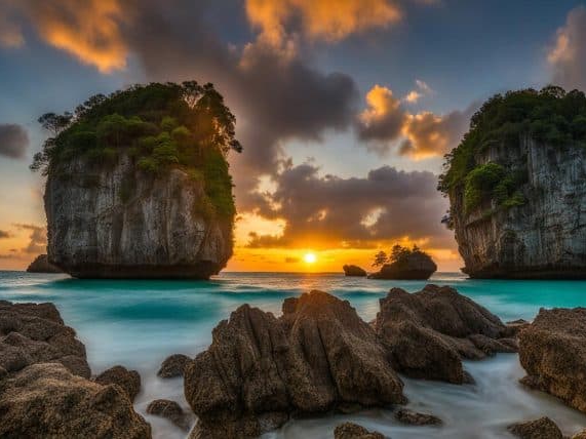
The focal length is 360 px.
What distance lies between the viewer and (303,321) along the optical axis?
220 inches

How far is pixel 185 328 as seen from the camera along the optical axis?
10645 millimetres

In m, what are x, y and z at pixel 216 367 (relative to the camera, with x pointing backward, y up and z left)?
(-4.55, -1.88, 0.98)

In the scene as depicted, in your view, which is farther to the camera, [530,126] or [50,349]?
[530,126]

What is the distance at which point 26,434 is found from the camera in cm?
280

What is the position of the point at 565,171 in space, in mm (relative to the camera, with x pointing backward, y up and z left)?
(-30106, 3948, -22583)

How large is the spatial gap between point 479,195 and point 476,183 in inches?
45.8

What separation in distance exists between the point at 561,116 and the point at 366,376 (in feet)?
120

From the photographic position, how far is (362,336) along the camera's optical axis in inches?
230

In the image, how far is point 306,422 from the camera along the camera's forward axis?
172 inches

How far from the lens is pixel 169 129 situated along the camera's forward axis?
1241 inches

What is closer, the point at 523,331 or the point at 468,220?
the point at 523,331

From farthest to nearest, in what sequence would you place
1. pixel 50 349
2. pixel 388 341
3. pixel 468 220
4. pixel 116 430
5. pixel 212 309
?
pixel 468 220, pixel 212 309, pixel 388 341, pixel 50 349, pixel 116 430

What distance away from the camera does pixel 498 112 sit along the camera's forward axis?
35.8 metres

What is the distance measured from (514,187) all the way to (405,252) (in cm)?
1440

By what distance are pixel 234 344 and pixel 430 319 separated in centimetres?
479

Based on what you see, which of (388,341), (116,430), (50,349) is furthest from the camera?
(388,341)

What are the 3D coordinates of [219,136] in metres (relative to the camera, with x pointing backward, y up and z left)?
(-35.42, 8.13, 7.31)

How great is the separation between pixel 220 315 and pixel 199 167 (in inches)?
842

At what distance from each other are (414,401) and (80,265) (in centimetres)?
3072

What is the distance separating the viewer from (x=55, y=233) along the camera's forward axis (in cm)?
2932

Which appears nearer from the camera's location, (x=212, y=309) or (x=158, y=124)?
(x=212, y=309)

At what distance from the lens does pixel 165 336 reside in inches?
372
